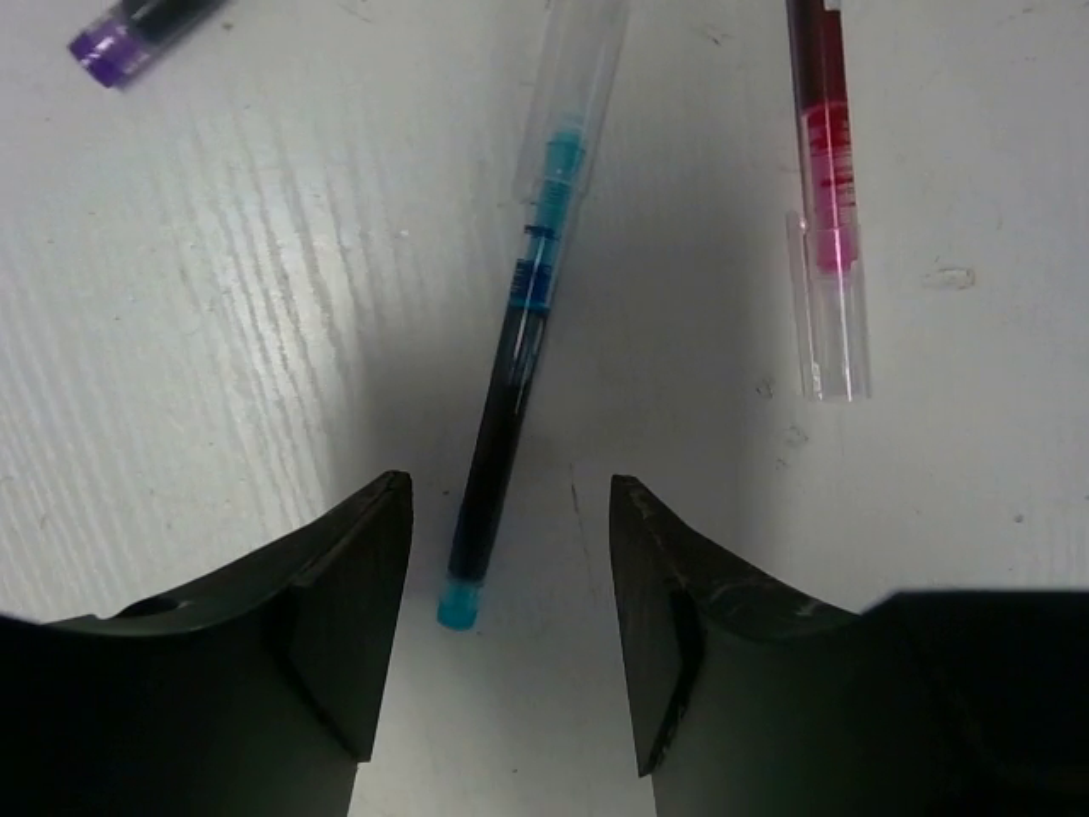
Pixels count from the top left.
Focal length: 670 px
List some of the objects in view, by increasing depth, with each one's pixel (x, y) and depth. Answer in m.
- blue pen: [584, 39]; 0.139 m
- pink pen: [827, 273]; 0.155 m

